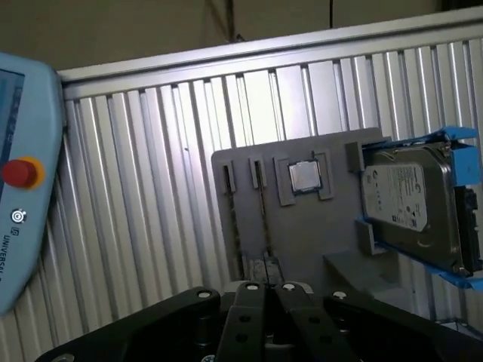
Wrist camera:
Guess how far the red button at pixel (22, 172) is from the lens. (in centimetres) 31.0 cm.
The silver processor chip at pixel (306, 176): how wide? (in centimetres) 3.4 cm.
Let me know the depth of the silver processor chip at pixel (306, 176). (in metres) 0.344 m.
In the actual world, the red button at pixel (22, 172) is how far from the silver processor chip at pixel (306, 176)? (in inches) 12.1 in.
